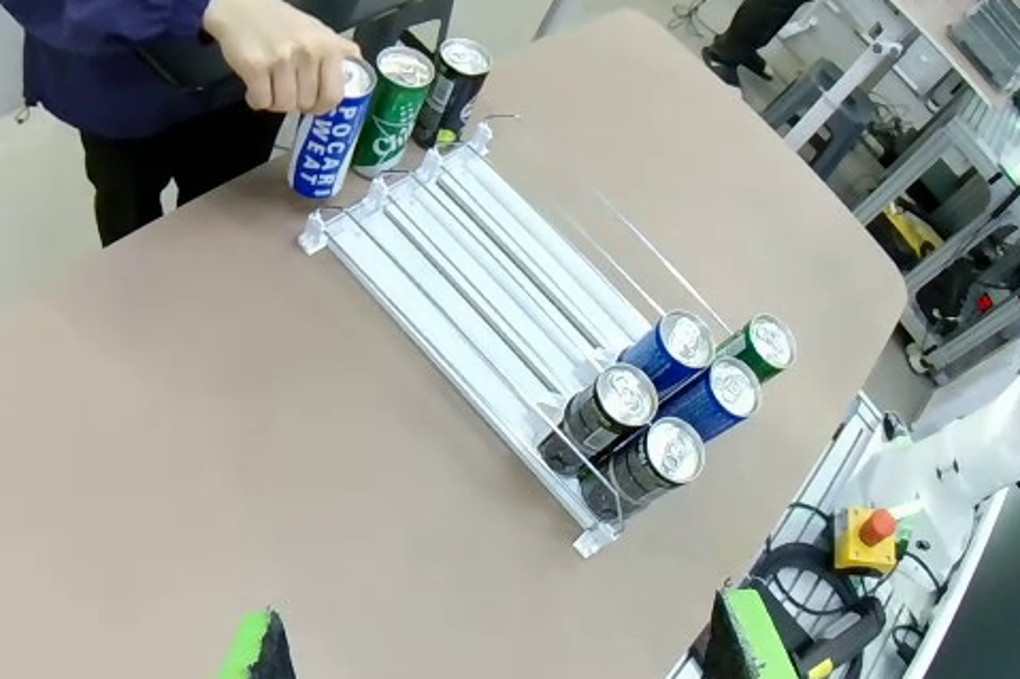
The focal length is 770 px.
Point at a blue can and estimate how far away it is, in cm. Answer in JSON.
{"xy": [671, 352], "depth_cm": 57.6}
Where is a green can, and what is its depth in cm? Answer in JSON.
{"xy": [403, 69], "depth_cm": 62.8}
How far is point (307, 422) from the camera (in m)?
0.615
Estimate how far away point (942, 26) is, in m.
1.625
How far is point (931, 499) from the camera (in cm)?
85.7
